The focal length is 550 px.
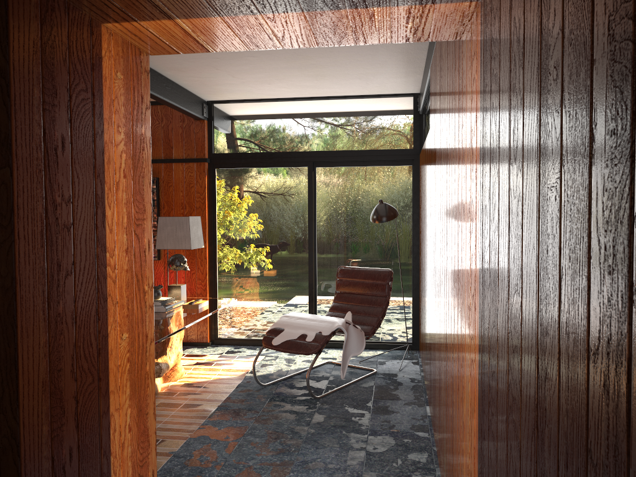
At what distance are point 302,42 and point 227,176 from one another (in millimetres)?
4027

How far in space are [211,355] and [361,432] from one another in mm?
2353

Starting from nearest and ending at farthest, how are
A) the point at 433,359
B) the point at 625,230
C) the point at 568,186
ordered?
the point at 625,230 → the point at 568,186 → the point at 433,359

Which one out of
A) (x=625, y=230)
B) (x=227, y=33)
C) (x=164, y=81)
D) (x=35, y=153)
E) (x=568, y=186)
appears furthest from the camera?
(x=164, y=81)

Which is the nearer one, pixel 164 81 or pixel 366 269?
pixel 164 81

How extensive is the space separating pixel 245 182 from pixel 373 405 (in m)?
2.79

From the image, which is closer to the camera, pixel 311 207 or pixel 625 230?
pixel 625 230

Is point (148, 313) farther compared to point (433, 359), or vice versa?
point (433, 359)

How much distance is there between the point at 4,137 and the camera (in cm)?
128

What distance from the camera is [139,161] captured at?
75.6 inches

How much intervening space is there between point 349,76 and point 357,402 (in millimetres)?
2722

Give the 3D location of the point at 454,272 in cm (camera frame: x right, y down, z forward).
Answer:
(54, 13, 218)

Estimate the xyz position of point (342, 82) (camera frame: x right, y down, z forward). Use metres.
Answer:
(0.22, -1.42, 5.00)

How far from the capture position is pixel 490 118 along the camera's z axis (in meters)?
1.35

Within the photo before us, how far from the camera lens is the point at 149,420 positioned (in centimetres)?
200

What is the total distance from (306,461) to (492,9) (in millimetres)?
2546

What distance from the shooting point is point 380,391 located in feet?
14.0

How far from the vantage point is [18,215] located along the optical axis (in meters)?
1.30

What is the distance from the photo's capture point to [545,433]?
33.8 inches

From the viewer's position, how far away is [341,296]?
517 cm

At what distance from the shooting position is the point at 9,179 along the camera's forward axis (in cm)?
129

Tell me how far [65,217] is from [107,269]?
0.87ft

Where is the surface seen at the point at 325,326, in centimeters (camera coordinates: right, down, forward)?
(6, 68, 425)
